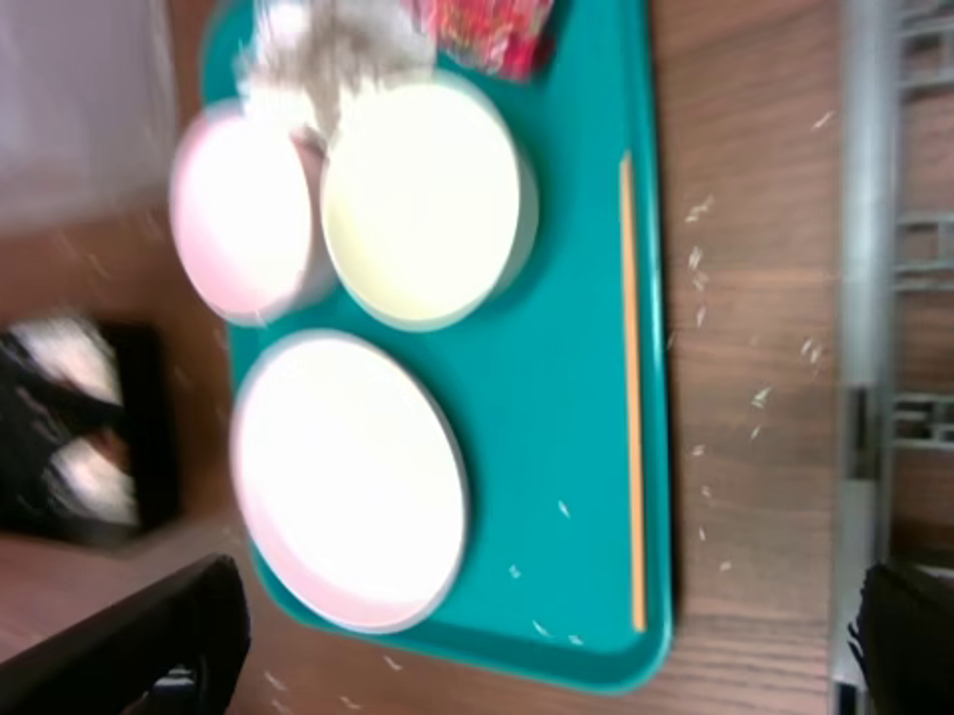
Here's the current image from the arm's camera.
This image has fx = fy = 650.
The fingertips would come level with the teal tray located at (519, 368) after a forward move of 251 millimetres.
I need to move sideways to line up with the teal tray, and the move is 19 millimetres left.
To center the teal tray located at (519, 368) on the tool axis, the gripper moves 19 millimetres left and 85 millimetres down.
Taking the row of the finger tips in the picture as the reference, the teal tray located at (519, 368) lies above it.
